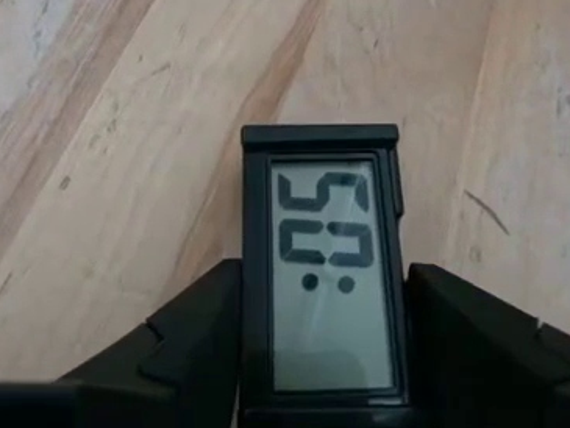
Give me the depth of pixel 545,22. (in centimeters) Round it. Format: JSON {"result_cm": 14}
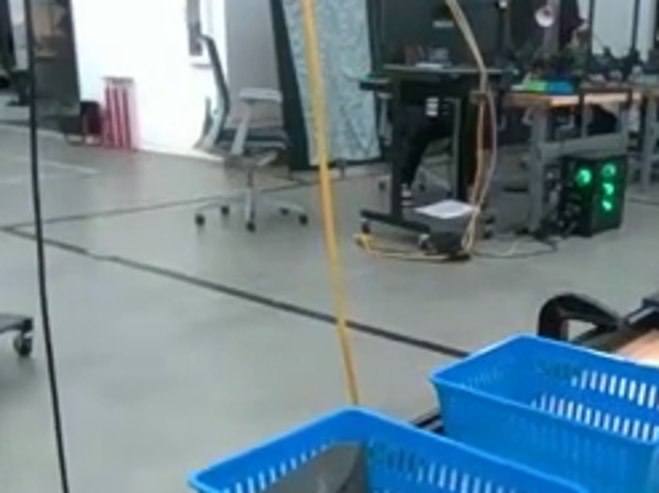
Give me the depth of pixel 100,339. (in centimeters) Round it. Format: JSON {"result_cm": 337}
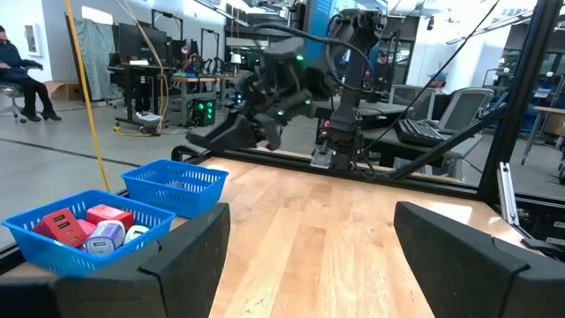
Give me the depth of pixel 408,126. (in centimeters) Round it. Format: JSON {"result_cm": 106}
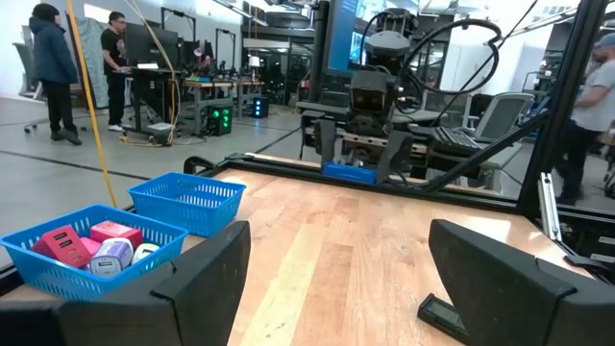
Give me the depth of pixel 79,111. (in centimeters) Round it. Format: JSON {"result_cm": 482}
